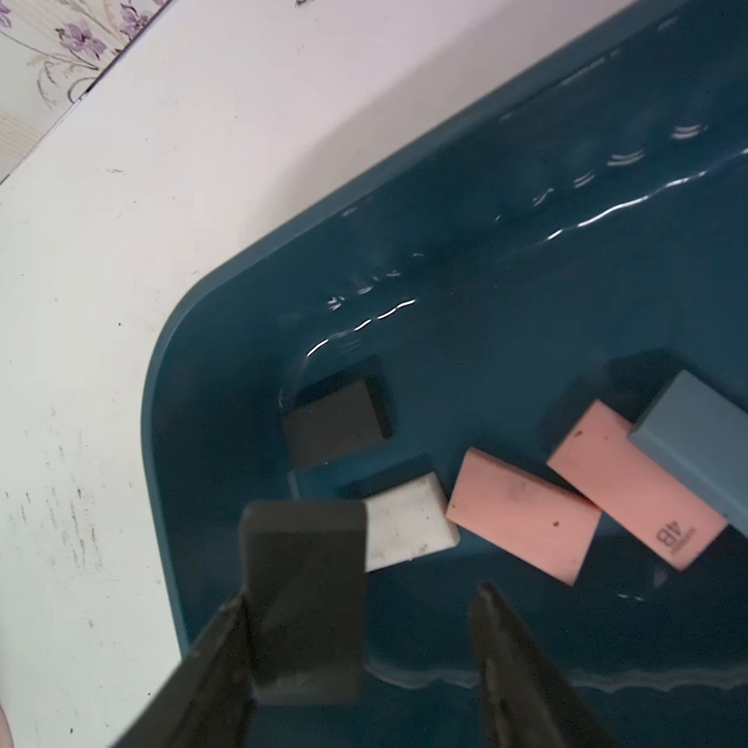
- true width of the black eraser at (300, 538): 2 cm
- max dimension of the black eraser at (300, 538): 4 cm
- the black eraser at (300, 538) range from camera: 8 cm
